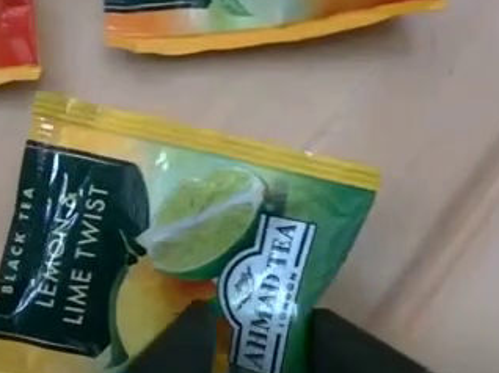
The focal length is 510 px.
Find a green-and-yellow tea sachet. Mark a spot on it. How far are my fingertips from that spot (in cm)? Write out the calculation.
Where the fingertips would meet: at (268, 328), depth ≈ 11.0 cm
Green-and-yellow tea sachet: at (170, 273), depth ≈ 9.8 cm
Ahead = object depth - fingertip depth = 9.8 - 11.0 = -1.2 cm
Right of the fingertips ≈ -2.0 cm
Down from the fingertips ≈ -1.3 cm
Straight-line distance = √(ahead² + right² + down²) = √((-1.2)² + (-2.0)² + (-1.3)²) = 2.7 cm
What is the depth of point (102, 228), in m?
0.100
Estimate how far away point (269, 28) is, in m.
0.106
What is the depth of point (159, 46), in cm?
10.6
